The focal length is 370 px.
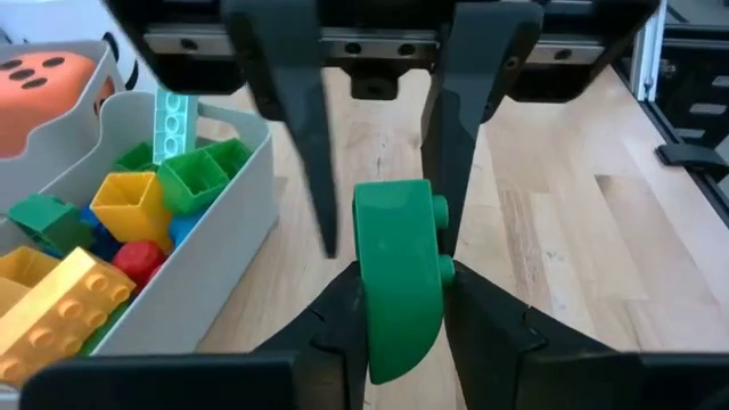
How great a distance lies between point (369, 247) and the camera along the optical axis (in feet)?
0.301

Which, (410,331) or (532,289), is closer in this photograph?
(410,331)

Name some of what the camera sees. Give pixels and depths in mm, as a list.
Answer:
- block [398, 284]: 90 mm

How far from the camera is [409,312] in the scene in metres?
0.089

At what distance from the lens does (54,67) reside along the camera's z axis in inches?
11.55

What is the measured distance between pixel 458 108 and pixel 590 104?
1.318 feet

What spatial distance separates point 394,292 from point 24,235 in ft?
0.860

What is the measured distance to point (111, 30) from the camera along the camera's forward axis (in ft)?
1.148

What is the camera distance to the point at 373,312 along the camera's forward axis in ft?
0.294

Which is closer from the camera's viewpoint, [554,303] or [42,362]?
[42,362]

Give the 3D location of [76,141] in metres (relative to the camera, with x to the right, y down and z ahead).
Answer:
(-0.215, -0.050, 0.270)

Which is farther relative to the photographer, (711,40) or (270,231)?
(711,40)

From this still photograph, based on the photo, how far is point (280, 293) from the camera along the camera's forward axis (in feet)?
0.854

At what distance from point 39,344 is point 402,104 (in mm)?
366

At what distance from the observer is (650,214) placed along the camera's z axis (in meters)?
0.314

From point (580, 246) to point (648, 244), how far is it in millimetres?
57

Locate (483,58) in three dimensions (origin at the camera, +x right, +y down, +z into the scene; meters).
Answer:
(0.036, -0.047, 0.113)

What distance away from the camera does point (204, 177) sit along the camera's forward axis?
0.259m
